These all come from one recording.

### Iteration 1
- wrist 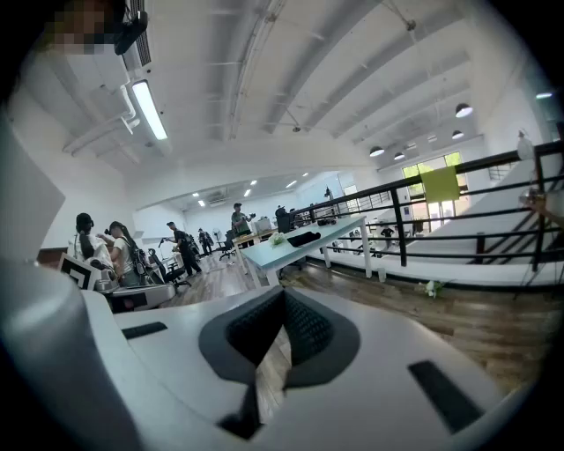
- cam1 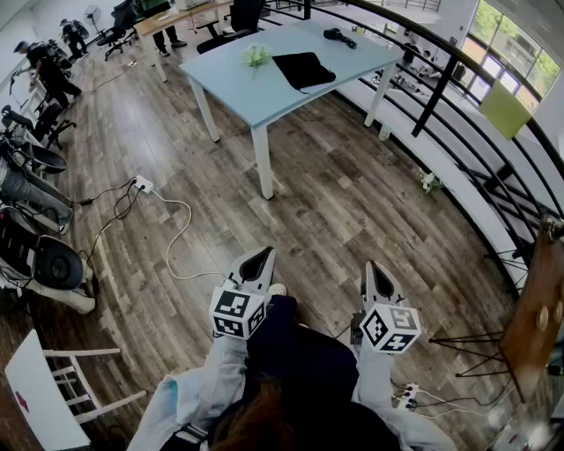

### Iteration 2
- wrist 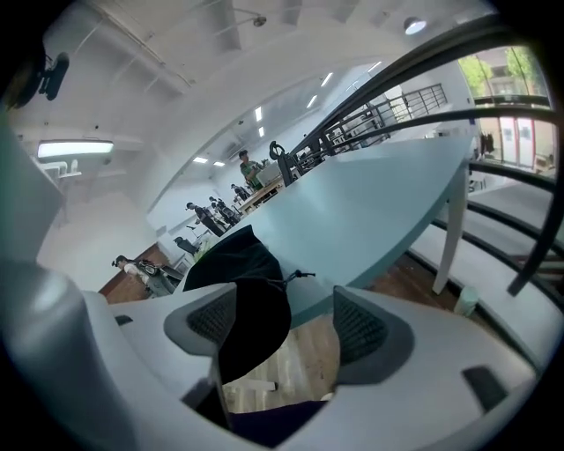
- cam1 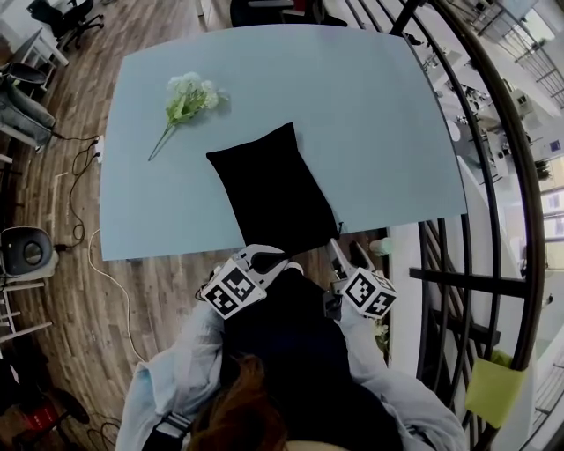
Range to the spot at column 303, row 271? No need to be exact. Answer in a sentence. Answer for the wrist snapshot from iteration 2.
Seen from the camera, the spot at column 303, row 271 lies at a depth of 0.2 m.
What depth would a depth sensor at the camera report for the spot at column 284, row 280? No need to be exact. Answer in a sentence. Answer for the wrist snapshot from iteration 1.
The camera is separated from the spot at column 284, row 280 by 2.0 m.
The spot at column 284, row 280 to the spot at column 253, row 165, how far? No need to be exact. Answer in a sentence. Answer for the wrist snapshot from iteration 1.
The real-world distance between the spot at column 284, row 280 and the spot at column 253, row 165 is approximately 3.0 m.
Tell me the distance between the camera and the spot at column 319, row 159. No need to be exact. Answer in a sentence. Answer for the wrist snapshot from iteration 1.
Looking through the camera, the spot at column 319, row 159 is about 4.4 m away.
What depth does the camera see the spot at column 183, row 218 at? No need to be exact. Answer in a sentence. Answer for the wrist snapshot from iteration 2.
The photo places the spot at column 183, row 218 at a depth of 3.7 m.
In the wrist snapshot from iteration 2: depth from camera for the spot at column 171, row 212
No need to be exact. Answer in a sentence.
The depth of the spot at column 171, row 212 is 3.4 m.
